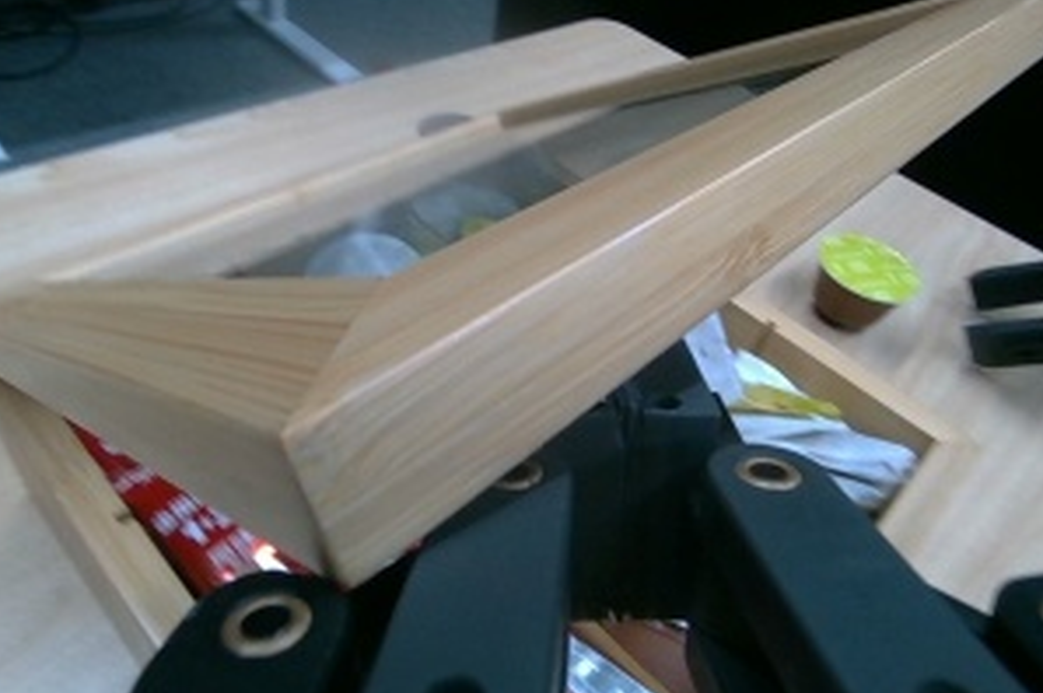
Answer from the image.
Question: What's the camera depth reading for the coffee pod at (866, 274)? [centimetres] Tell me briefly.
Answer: Estimated at 38.4 centimetres.

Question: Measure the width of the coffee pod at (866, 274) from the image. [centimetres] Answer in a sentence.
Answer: I'd put it at 5.3 centimetres.

